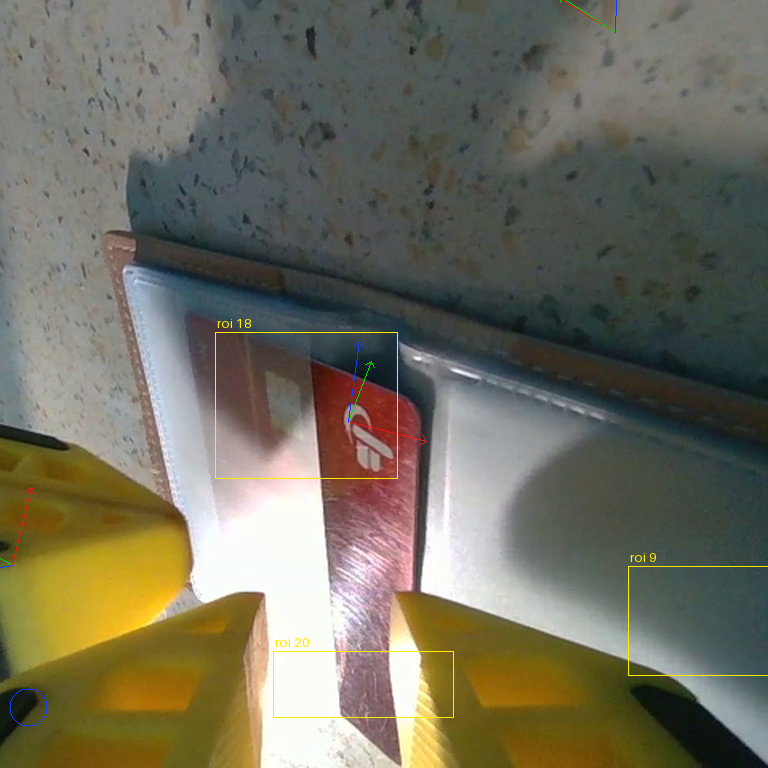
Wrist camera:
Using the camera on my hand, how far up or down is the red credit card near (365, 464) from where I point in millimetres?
Up: 17 millimetres.

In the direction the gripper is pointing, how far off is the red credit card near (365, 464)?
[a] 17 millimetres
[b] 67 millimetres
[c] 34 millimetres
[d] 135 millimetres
a

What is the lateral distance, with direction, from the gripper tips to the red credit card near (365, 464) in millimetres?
Right: 6 millimetres.

